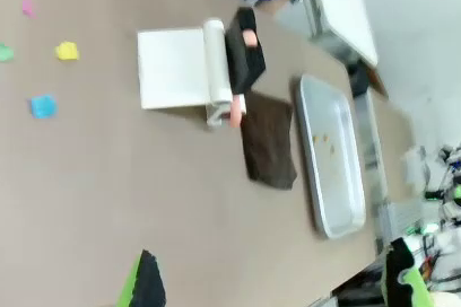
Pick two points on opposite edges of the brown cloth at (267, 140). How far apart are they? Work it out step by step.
Actual size ≈ 16.3 cm
Edges: (265, 96), (271, 186)
Size in the image = √((271 − 265)² + (186 − 96)²) = 90 px
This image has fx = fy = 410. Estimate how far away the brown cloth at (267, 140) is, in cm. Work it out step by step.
Depth = focal length × actual size / size in the image = 410 × 16.3 / 90 = 74.3 cm
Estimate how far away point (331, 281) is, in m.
0.83
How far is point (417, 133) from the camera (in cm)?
374.1
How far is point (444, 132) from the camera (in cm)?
356.4
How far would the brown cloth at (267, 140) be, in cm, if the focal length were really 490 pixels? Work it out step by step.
Depth = focal length × actual size / size in the image = 490 × 16.3 / 90 = 88.7 cm
